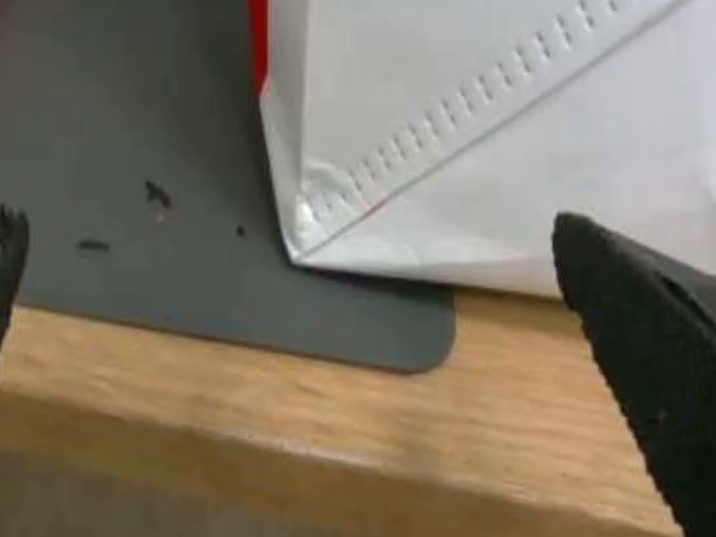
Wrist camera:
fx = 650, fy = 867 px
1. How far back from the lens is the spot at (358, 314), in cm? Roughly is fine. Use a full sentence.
Measured from the camera, the spot at (358, 314) is 19 cm away.
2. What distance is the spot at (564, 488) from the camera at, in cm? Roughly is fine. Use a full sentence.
From where the picture was taken, the spot at (564, 488) is about 17 cm away.
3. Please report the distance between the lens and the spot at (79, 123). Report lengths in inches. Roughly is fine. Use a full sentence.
The z-distance from the camera to the spot at (79, 123) is 9 in.
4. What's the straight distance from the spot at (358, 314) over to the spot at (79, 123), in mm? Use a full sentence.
A straight line from the spot at (358, 314) to the spot at (79, 123) would be 122 mm long.
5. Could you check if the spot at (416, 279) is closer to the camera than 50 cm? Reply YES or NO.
YES.
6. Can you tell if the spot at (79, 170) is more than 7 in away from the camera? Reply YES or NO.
YES.
